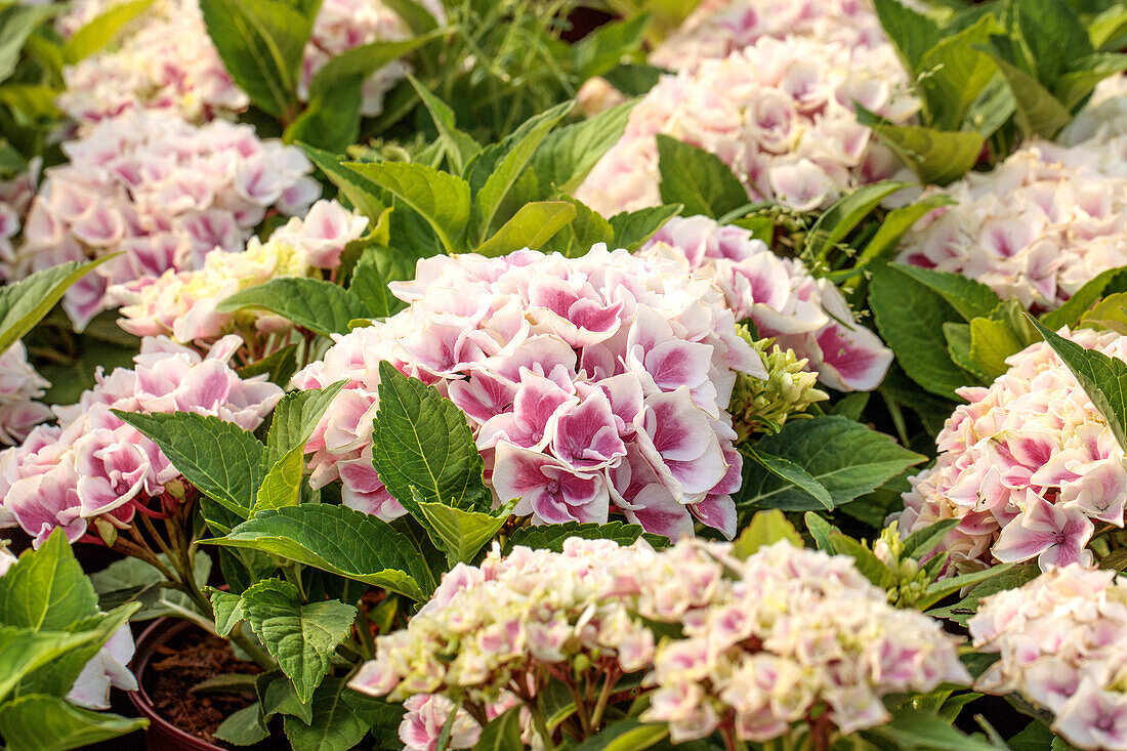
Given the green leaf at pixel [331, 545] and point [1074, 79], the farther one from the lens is point [1074, 79].
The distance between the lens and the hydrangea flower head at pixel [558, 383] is 61.4 centimeters.
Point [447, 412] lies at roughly 61.2 centimeters from the camera.
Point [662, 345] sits 62.8 centimeters from the camera.
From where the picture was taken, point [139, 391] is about 69.3 centimeters away.
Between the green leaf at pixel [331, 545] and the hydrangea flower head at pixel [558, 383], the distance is 10.2 centimeters.
